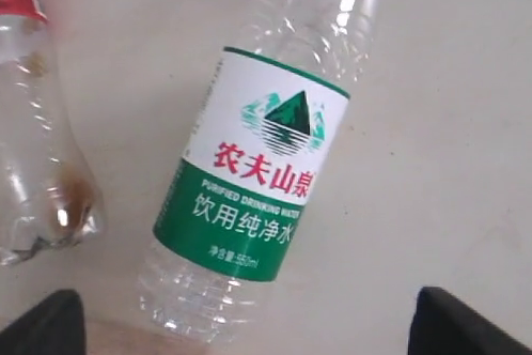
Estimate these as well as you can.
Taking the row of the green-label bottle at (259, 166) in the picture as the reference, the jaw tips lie below it.
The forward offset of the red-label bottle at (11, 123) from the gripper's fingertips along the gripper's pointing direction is 197 mm.
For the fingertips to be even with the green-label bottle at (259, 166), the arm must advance 104 mm.
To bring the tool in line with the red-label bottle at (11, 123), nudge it left.
